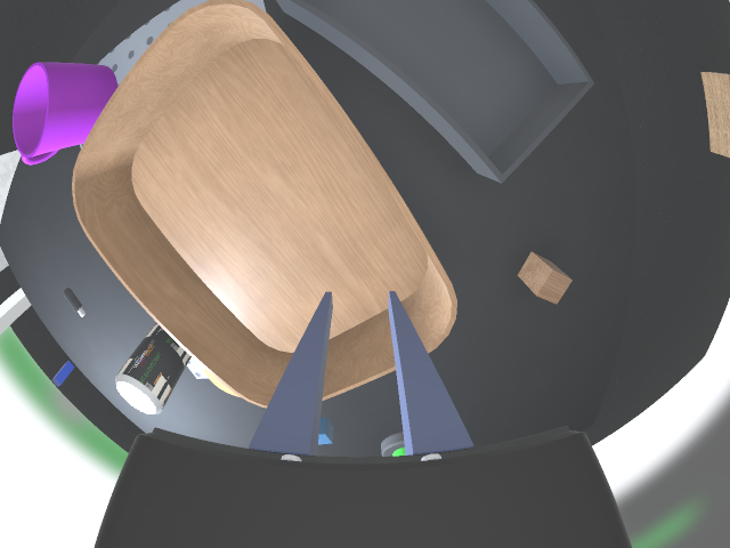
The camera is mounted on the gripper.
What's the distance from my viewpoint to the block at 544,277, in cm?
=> It's 23.8 centimeters away.
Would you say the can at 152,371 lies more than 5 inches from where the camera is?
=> yes
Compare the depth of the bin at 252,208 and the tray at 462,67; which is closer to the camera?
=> The tray is closer to the camera.
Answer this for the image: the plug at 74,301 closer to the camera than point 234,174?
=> no
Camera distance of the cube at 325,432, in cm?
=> That's 36.5 centimeters.
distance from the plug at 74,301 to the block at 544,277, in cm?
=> Around 62.6 centimeters.
